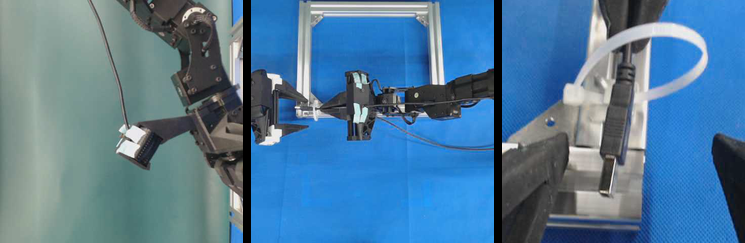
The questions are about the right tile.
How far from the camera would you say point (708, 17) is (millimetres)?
around 231 millimetres
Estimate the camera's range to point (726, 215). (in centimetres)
around 18.6 centimetres
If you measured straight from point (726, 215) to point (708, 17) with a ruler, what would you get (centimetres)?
around 11.0 centimetres
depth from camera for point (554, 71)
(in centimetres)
around 21.5 centimetres
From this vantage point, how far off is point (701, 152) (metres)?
around 0.198 metres
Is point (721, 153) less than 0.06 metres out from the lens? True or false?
false
